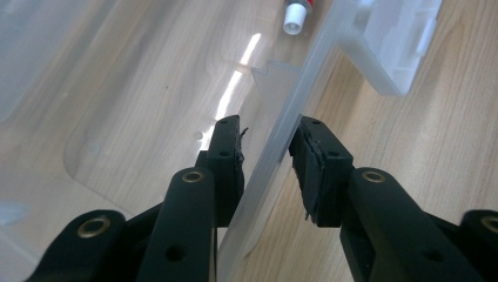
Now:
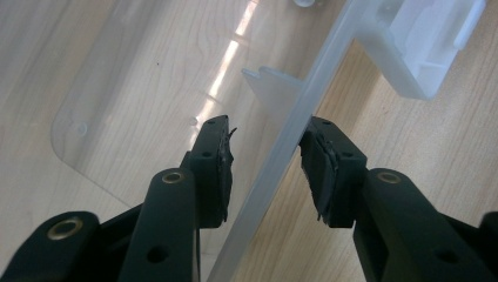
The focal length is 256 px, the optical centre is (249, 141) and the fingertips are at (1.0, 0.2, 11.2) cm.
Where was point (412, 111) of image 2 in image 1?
[397, 120]
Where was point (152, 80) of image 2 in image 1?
[162, 101]
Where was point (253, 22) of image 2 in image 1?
[253, 50]
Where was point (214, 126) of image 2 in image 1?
[227, 125]
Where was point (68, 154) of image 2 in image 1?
[80, 170]
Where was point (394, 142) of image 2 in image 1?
[383, 148]
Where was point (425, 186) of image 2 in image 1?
[415, 186]
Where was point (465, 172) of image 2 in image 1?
[448, 172]
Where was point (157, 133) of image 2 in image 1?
[167, 147]
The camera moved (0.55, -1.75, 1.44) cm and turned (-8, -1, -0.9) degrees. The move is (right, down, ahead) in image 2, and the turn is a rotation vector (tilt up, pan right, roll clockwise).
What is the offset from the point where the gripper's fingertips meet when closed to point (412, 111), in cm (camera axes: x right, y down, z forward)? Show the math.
In image 1: (397, 120)
Lens distortion: small
Without the rotation = (397, 120) rotated by (8, 1, 0.9) degrees = (407, 85)
Parallax in y = 85 − 111 = -26 px
Pixels from centre = 85 − 141 = -56 px
Depth = (focal length × move down − pixels from centre × move ahead) ÷ parallax = (256 × (-1.75) − (-56) × 1.44) ÷ (-26) = (-448 − (-80.64)) ÷ (-26) = -367.36 ÷ (-26) = 14.1 cm
Right of the camera = (x − centre x) × depth ÷ focal length = (412 − 249) × 14.1 ÷ 256 = 9.0 cm
Down from the camera = (y − centre y) × depth ÷ focal length = (111 − 141) × 14.1 ÷ 256 = -1.7 cm
From the fingertips = (right, down, depth) − fingertips = (9.0, -1.7, 14.1) − (1.0, 0.2, 11.2) = (8.0, -1.9, 2.9) cm
Would the fingertips close on that exact spot? no
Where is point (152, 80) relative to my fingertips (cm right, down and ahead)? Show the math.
In image 1: (162, 101)
Lens distortion: small
Without the rotation = (162, 101) rotated by (8, 1, 0.9) degrees = (165, 62)
Parallax in y = 62 − 80 = -18 px
Pixels from centre = 62 − 141 = -79 px
Depth = (focal length × move down − pixels from centre × move ahead) ÷ parallax = (256 × (-1.75) − (-79) × 1.44) ÷ (-18) = (-448 − (-113.76)) ÷ (-18) = -334.24 ÷ (-18) = 18.6 cm
Right of the camera = (x − centre x) × depth ÷ focal length = (152 − 249) × 18.6 ÷ 256 = -7.0 cm
Down from the camera = (y − centre y) × depth ÷ focal length = (80 − 141) × 18.6 ÷ 256 = -4.4 cm
From the fingertips = (right, down, depth) − fingertips = (-7.0, -4.4, 18.6) − (1.0, 0.2, 11.2) = (-8.0, -4.6, 7.4) cm
Would the fingertips close on that exact spot? no
